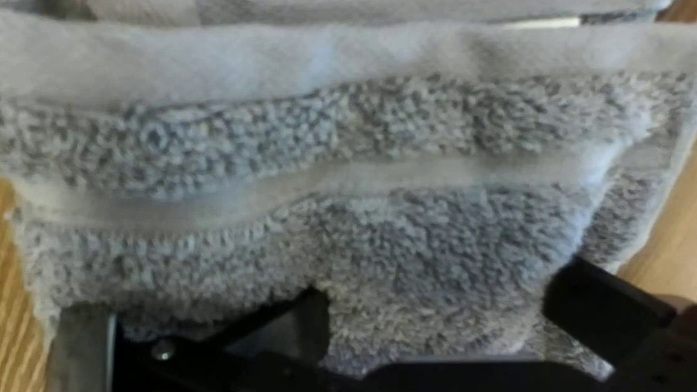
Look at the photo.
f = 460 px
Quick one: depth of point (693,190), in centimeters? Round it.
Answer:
Depth: 16 centimeters.
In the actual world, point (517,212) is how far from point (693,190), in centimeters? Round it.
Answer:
About 9 centimeters, straight-line.
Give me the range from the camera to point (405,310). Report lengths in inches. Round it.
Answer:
It's 5 inches away.
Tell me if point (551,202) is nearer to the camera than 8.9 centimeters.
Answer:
No
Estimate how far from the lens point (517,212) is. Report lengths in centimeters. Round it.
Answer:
Looks like 12 centimeters.
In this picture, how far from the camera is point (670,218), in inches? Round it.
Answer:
That's 6 inches.
